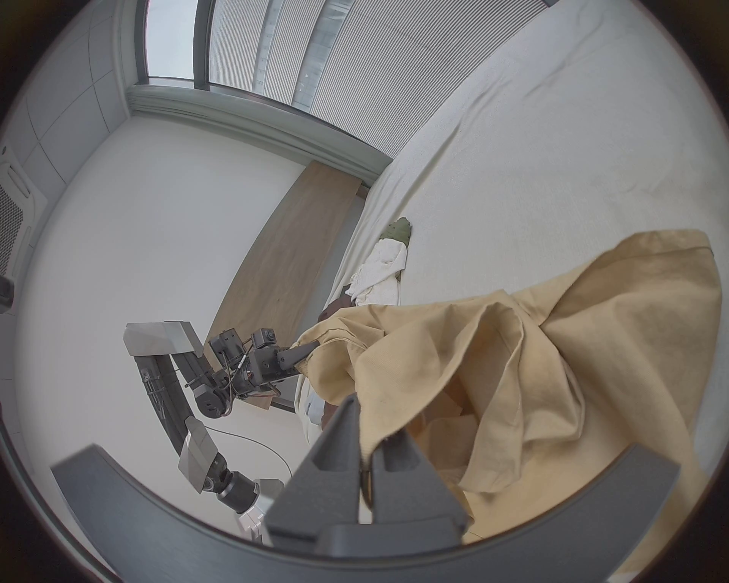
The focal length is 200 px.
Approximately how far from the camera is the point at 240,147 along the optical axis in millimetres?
1084

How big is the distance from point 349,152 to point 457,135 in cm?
88.9

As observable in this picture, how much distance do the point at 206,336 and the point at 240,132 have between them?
1.352 meters

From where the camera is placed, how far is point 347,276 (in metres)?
0.778

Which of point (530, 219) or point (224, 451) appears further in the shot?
point (224, 451)

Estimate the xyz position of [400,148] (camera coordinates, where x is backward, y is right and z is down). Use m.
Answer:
(-1.080, 0.238, -0.921)

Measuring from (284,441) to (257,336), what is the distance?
2.715 feet

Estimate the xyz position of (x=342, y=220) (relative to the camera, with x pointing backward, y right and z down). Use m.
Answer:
(-1.149, -0.126, -0.436)

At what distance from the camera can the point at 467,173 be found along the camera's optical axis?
1.010 feet

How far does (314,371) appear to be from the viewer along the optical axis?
0.216 metres

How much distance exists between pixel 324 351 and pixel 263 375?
0.123 meters

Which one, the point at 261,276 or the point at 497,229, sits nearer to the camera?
the point at 497,229

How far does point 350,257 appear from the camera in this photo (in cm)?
93.0

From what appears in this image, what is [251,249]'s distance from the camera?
3.050 ft

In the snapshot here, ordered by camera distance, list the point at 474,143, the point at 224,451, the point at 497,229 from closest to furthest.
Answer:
1. the point at 497,229
2. the point at 474,143
3. the point at 224,451

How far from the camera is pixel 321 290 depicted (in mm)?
1019

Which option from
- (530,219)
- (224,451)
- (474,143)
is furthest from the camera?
(224,451)

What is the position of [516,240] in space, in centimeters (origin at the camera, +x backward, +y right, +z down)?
(-18.1, 17.0, -5.8)

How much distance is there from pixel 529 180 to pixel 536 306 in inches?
6.94

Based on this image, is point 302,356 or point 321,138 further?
point 321,138

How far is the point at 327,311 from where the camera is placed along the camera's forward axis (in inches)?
25.31

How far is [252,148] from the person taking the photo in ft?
3.687

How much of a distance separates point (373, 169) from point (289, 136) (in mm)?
589
